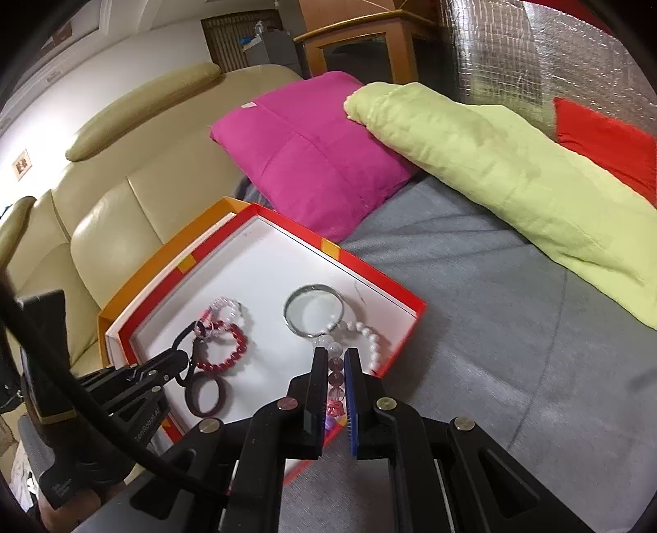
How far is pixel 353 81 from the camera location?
17.38 inches

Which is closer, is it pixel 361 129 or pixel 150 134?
pixel 361 129

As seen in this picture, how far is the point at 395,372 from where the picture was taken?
227 millimetres

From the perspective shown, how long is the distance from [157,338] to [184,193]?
1.116ft

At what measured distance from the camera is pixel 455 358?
221mm

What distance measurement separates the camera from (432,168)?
1.035 ft

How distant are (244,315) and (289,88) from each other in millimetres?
482

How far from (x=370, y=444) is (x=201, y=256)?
0.32m

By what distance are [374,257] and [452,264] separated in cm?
10.1

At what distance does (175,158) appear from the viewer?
434mm

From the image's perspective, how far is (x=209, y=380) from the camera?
22.7cm

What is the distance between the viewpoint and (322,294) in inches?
10.90

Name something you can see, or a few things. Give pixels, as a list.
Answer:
- pink bead bracelet (335, 369)

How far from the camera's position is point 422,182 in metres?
0.39

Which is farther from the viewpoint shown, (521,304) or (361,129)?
(361,129)

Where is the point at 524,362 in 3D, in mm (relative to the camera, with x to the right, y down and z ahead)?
(196, 75, 196)

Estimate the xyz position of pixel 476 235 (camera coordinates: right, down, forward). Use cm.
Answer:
(20.4, -7.5, 31.1)

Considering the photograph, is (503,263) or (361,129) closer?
(503,263)
